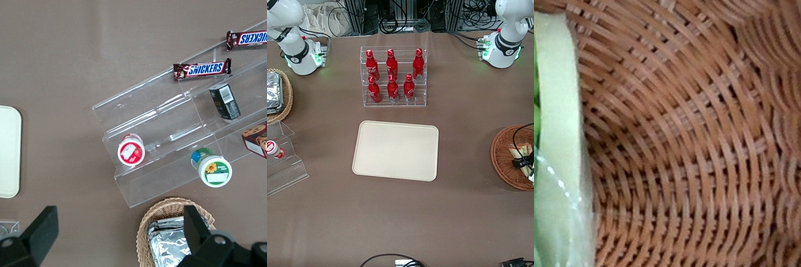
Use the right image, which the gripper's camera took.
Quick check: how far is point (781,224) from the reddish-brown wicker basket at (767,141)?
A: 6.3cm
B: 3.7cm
B
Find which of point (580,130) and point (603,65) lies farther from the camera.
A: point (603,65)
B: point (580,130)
A
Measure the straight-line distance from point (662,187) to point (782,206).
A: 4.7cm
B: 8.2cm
A
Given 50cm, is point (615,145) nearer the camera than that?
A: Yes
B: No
A
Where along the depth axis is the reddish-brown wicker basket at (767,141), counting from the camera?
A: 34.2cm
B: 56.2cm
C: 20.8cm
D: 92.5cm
C
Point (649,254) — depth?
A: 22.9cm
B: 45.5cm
A
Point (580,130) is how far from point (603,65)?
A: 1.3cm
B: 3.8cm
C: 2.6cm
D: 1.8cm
B
